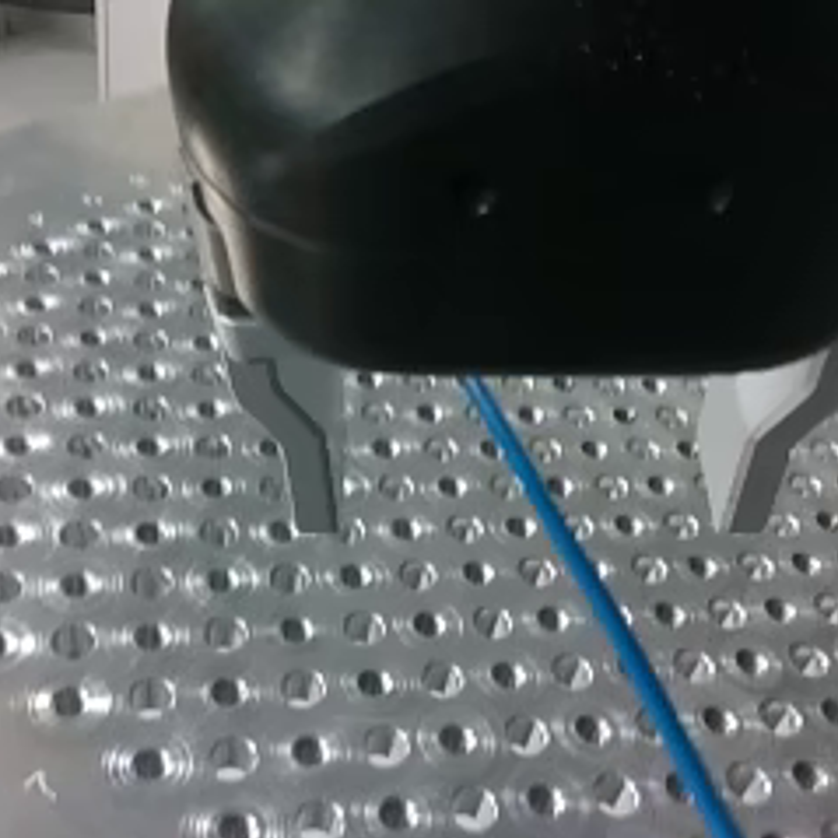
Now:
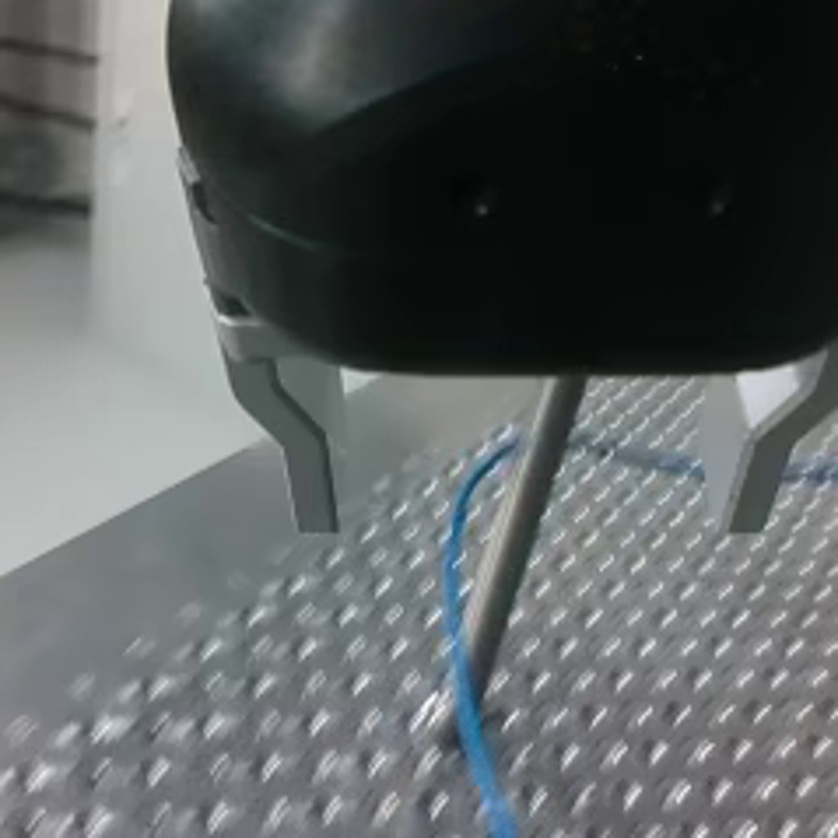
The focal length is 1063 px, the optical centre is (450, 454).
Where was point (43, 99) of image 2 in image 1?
out of view
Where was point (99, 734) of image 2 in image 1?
[47, 261]
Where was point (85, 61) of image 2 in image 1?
out of view
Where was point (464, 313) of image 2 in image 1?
on the gripper
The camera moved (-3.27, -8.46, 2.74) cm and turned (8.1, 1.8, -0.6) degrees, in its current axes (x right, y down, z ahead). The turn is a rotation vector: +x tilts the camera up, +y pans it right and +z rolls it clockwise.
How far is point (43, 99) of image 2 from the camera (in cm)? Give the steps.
Match in image 1: out of view, so can't triangulate
Estimated depth ≈ 193.2 cm
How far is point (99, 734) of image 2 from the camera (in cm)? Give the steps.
Match in image 1: (47, 261)
Lens distortion: small
Without the rotation = (47, 261) rotated by (-8.1, -1.8, 0.6) degrees = (16, 408)
Disparity in y = 408 - 734 = -326 px
Pixels from centre = 408 - 454 = -46 px
Depth = (focal length × move down - pixels from centre × move ahead) / disparity = (1063 × (-8.46) - (-46) × 2.74) / (-326) = (-8992.98 - (-126.04)) / (-326) = -8866.94 / (-326) = 27.2 cm
